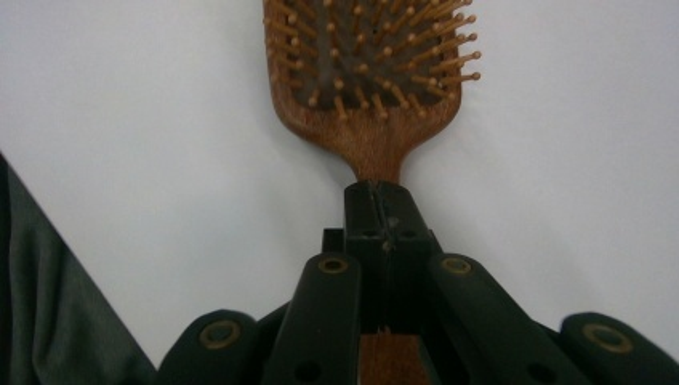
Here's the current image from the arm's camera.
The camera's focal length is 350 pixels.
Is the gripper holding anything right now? Yes, its black jaws are closed around the handle of a hairbrush.
Need depth of the wooden paddle hairbrush near 369,72 from the camera. 13.4 cm
Give me the depth of the surface at 124,276. 13.8 cm
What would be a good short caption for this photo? Gripper holding a wooden paddle brush
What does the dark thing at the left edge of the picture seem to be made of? It looks like dark grey-green fabric with soft folds.
Could you estimate how far the surface at 165,127 is from the camera? 14.7 cm
